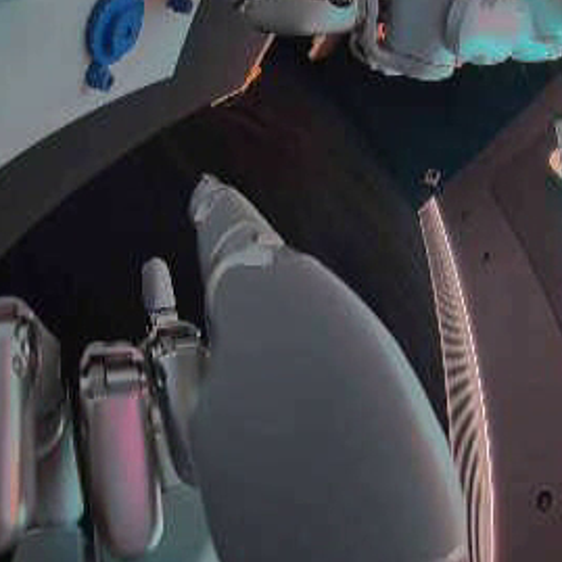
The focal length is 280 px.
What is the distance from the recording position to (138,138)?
379 millimetres

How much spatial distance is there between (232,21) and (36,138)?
368mm

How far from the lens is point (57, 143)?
0.213m

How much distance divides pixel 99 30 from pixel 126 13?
2.6cm

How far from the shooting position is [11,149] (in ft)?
0.502

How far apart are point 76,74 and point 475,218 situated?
8.142 feet

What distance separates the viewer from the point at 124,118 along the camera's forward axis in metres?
0.311

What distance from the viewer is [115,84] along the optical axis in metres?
0.244

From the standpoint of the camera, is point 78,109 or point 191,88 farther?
point 191,88

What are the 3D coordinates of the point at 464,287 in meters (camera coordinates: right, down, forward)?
(1.290, 0.009, 1.772)

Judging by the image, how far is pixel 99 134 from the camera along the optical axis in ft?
0.912

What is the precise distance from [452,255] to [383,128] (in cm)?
113.6

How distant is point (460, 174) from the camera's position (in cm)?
236.6

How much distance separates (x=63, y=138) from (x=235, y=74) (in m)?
0.499

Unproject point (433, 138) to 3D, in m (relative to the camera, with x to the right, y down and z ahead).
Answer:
(1.442, -1.070, 2.367)

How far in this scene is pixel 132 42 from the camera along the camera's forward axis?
20.1 centimetres

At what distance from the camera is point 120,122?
30.8 centimetres

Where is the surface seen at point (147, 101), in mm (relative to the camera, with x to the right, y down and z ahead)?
(-179, -208, 339)

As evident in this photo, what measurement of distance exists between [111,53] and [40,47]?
0.066 meters
